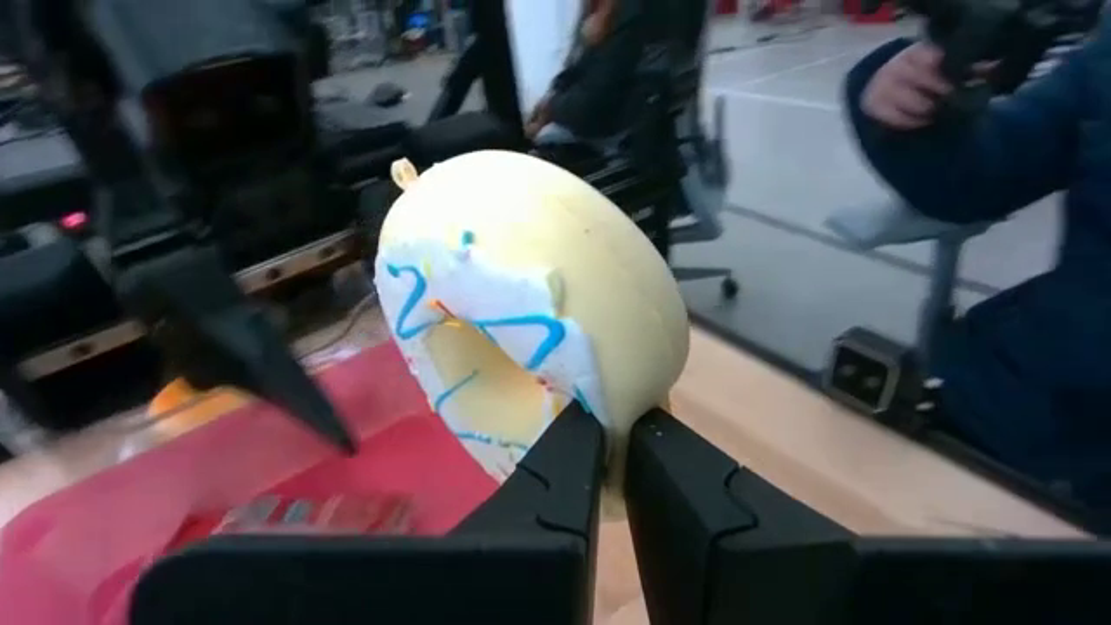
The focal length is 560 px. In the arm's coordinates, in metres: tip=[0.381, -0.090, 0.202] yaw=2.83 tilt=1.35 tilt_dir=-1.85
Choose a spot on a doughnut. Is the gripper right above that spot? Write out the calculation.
Doughnut: at (521, 330)
Going straight down, the gripper lands at: (612, 415)
Gap right in the picture: about -0.013 m
Gap up in the picture: about -0.006 m, ignoring height (the point only appears above the landing spot because of the viewpoint)
Picture right, in the arm's axes = (cos(yaw), sin(yaw)) = (cos(2.83), sin(2.83)) = (-0.952, 0.307)
Picture up, in the arm's axes = (-sin(yaw), cos(yaw)) = (-0.307, -0.952)
Move = gap right * picture right + gap up * picture up = -0.013 * (-0.952, 0.307) + (-0.006) * (-0.307, -0.952) = (0.014, 0.002) m
Target = tip + move = (0.381, -0.090) + (0.014, 0.002) = (0.395, -0.088) m
Distance to move = sqrt(0.014^2 + 0.002^2) = 0.014 m
Lined up (within 0.02 m)? 0.014 < 0.02, so yes
